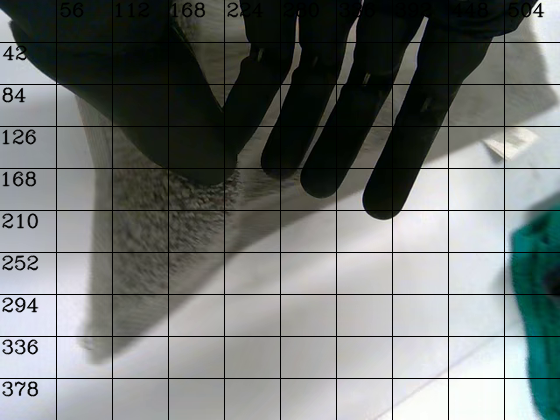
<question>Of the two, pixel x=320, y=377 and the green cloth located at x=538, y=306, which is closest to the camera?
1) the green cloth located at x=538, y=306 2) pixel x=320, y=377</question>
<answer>2)</answer>
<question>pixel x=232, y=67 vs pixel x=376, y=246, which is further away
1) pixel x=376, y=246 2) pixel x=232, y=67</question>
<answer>1)</answer>
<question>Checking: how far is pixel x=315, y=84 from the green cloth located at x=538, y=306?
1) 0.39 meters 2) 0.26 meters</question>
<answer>2)</answer>
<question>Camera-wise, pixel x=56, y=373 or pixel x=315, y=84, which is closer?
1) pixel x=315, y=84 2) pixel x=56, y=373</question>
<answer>1)</answer>
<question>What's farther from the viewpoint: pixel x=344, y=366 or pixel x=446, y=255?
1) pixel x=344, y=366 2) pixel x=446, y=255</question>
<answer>2)</answer>
